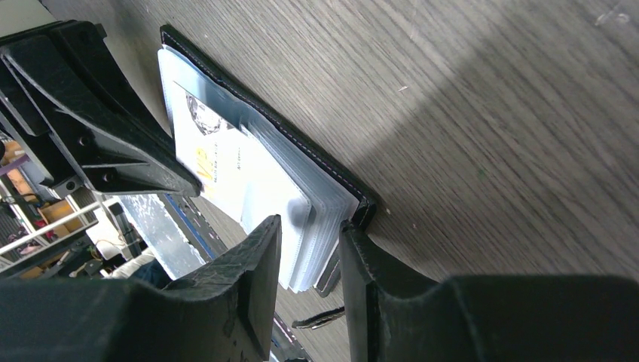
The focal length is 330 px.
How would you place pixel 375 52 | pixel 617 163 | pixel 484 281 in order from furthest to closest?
1. pixel 375 52
2. pixel 617 163
3. pixel 484 281

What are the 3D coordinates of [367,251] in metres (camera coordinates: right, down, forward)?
(0.016, 0.020, 0.100)

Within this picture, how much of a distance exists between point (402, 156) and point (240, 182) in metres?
0.098

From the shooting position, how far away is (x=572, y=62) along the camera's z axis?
0.221 feet

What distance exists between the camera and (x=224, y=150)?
17.1 centimetres

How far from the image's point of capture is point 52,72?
0.591ft

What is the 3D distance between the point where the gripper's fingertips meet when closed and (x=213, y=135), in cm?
6.9

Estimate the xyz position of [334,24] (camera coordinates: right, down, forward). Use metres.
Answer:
(0.006, -0.051, 0.104)

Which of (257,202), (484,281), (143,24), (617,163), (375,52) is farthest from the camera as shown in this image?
(143,24)

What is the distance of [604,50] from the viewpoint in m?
0.063

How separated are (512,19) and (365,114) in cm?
5.1

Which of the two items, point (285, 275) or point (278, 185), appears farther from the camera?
point (285, 275)

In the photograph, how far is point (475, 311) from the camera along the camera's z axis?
33mm

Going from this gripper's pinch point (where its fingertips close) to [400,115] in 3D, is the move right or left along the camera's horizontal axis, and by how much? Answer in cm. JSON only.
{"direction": "right", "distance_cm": 3.0}

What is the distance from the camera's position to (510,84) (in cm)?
7.7

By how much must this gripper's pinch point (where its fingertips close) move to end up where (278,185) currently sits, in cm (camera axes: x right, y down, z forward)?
(-1.4, -1.8, 0.0)

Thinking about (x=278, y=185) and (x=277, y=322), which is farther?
(x=277, y=322)

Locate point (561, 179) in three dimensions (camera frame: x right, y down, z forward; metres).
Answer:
(0.061, -0.001, 0.080)

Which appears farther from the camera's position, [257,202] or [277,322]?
[277,322]

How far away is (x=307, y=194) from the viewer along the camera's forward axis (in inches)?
5.33

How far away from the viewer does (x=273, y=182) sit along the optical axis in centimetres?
15.2

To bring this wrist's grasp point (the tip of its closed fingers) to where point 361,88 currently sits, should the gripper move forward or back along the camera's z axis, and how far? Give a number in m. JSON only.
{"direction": "back", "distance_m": 0.040}

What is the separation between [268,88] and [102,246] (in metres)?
1.042

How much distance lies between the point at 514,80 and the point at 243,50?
0.110 m

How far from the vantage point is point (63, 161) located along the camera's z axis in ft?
0.713

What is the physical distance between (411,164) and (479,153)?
2.3cm
